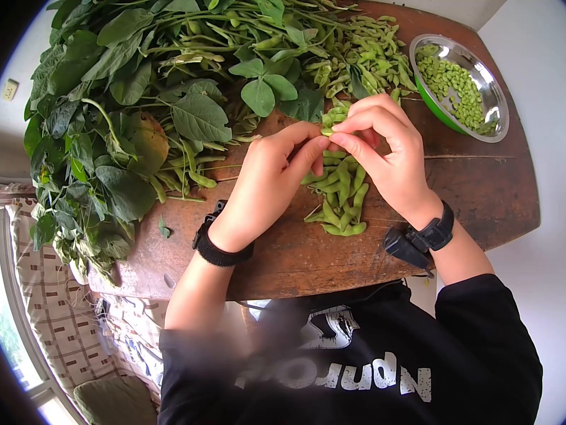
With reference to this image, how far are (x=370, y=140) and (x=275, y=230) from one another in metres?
0.169

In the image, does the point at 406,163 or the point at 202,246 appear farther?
the point at 202,246

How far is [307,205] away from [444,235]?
18.0cm

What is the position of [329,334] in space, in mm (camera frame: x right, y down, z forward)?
(63, 176, 273)

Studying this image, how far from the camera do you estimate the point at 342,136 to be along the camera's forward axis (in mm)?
188

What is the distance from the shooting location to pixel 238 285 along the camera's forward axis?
0.981ft

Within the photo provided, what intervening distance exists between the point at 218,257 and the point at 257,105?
190 mm

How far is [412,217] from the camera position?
8.22 inches

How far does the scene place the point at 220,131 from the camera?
26.7 cm

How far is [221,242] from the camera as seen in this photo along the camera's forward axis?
20.1cm

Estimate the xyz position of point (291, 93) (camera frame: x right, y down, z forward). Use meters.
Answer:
(0.008, -0.149, 0.243)

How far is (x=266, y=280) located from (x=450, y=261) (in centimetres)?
25.3

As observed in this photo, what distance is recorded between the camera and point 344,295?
37.9 centimetres

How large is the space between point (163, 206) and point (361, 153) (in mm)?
301

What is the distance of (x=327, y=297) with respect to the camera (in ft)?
1.278

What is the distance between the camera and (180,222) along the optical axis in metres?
0.312

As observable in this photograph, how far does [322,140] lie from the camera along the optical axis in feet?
0.646

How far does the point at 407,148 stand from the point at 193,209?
11.40 inches

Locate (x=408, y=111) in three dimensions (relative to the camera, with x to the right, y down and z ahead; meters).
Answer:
(0.199, -0.164, 0.280)
